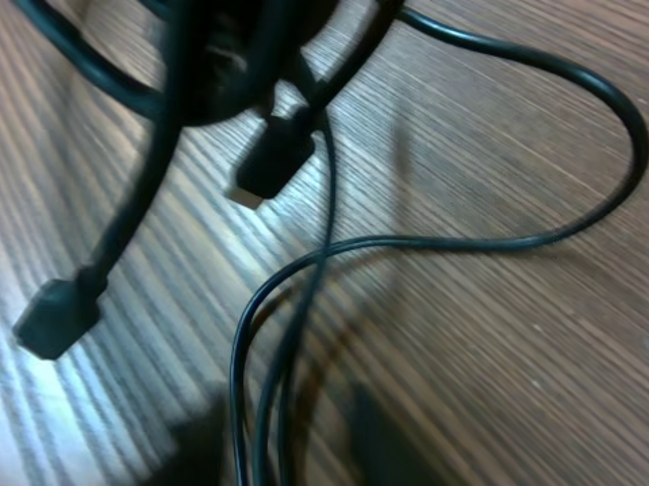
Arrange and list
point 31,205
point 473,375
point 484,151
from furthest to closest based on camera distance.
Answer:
point 31,205, point 484,151, point 473,375

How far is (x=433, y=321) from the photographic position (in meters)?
0.130

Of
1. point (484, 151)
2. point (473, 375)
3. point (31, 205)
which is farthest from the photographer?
point (31, 205)

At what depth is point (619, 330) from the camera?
12.2 cm

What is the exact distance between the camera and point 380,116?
0.159 m

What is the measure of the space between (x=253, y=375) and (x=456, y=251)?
0.238 ft

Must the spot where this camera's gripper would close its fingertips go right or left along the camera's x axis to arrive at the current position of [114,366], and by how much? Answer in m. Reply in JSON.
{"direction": "left", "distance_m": 0.064}

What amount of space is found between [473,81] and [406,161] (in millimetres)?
39

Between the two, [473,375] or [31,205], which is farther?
[31,205]

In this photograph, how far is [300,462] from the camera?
0.400 feet

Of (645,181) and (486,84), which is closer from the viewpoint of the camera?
(645,181)

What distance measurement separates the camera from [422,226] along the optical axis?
0.141 metres

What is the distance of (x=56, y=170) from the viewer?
0.581 ft

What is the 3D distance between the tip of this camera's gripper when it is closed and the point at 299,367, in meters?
0.037

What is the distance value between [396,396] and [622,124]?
0.361 ft

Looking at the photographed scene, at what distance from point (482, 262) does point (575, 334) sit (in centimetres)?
3.0

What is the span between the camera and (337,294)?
5.42 inches

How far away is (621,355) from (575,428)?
0.023 meters

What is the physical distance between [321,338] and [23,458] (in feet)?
0.344

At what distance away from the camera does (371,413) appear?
77 mm

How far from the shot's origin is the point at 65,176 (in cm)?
17.5

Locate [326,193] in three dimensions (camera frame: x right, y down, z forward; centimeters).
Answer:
(0.0, -1.7, 15.1)

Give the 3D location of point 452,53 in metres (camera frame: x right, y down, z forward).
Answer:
(0.047, -0.070, 0.164)

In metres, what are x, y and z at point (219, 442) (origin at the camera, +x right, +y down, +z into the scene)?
(-0.018, 0.035, 0.075)

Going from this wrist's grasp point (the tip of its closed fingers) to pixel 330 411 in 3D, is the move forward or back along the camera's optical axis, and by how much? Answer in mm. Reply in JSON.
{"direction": "forward", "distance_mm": 31}

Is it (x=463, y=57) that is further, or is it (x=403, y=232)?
(x=463, y=57)

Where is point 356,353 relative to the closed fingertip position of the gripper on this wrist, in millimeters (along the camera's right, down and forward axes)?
(16, -2, 36)
